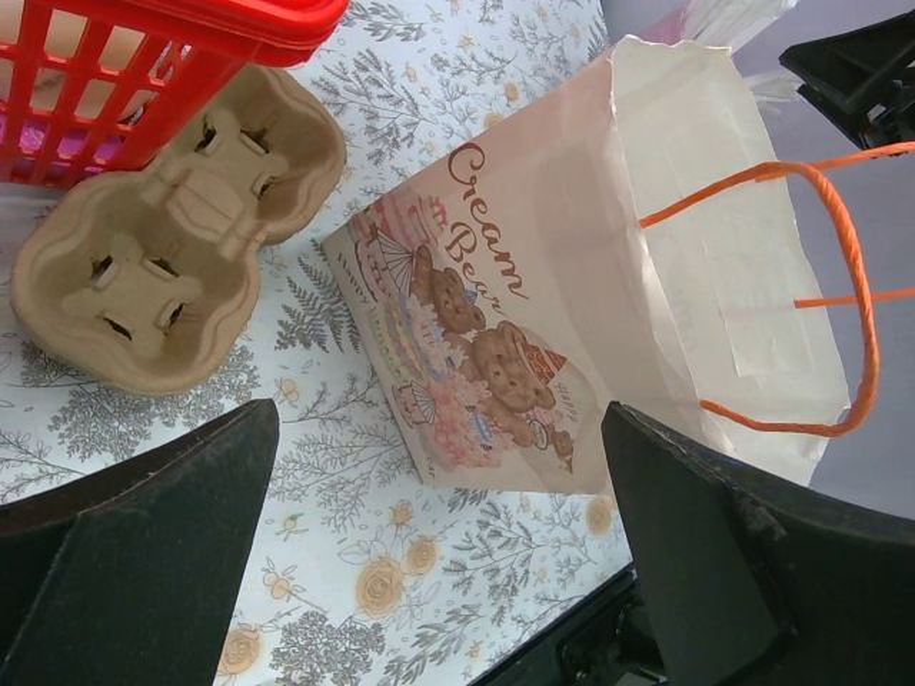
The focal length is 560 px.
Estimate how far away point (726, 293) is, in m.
0.332
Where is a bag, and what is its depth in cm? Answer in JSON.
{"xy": [516, 300], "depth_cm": 28.7}
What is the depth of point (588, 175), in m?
0.221
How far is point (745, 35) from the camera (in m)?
0.541
